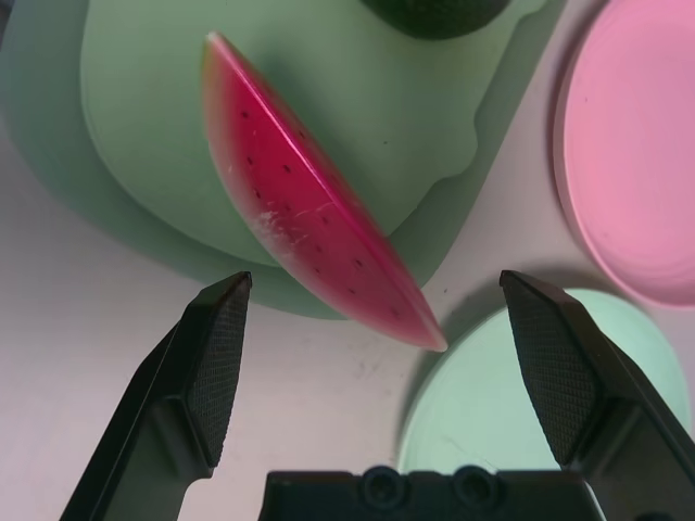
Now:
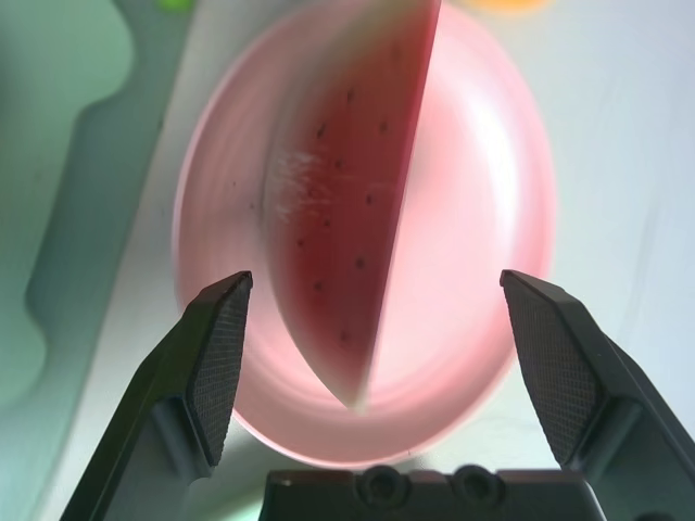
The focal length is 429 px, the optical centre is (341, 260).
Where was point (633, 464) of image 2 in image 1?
on the gripper
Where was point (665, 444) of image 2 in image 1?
on the gripper
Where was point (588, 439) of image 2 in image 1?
on the gripper
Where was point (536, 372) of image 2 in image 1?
on the gripper
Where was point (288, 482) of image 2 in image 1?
on the gripper
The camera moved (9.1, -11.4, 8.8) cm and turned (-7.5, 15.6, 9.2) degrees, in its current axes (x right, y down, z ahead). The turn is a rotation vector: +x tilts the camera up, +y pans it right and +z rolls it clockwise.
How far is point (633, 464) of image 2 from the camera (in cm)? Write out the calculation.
Match in image 1: it moves with the camera, so can't triangulate
Depth ≈ 7.5 cm
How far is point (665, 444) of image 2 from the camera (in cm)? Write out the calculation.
Match in image 1: it moves with the camera, so can't triangulate
Depth ≈ 6.8 cm
